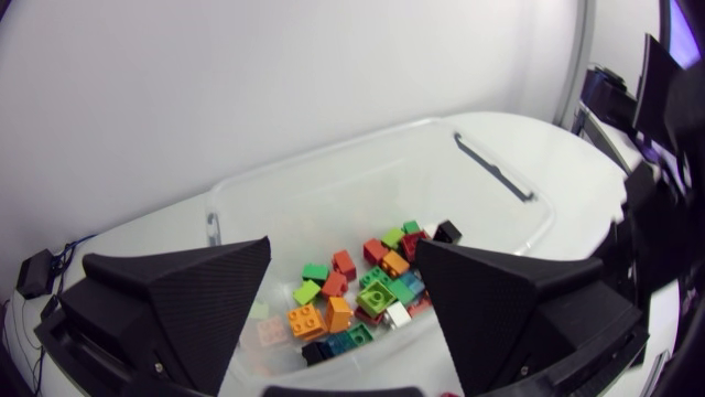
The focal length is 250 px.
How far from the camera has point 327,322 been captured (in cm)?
25.0

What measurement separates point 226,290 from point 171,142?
17.85 inches

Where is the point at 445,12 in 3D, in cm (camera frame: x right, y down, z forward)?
(25.0, -40.4, 46.8)

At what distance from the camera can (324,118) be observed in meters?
0.52

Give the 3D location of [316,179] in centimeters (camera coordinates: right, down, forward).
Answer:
(-2.6, -0.1, 25.5)

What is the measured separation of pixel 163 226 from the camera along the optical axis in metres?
0.41

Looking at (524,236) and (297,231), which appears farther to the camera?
(297,231)

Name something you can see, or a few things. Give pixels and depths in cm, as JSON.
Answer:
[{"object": "container", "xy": [329, 189], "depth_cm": 26.8}, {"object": "bricks", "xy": [364, 292], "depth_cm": 26.2}]

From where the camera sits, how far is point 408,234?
0.32m

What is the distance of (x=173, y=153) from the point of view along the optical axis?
0.41m

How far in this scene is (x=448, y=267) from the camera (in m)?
0.08

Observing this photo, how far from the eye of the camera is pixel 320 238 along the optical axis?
0.30m

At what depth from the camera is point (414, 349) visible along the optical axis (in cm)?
24.1

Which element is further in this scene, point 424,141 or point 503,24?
point 503,24

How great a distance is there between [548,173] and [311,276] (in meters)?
0.57

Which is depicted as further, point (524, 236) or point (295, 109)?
point (295, 109)

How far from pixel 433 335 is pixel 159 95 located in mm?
560

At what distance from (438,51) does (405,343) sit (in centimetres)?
62.2
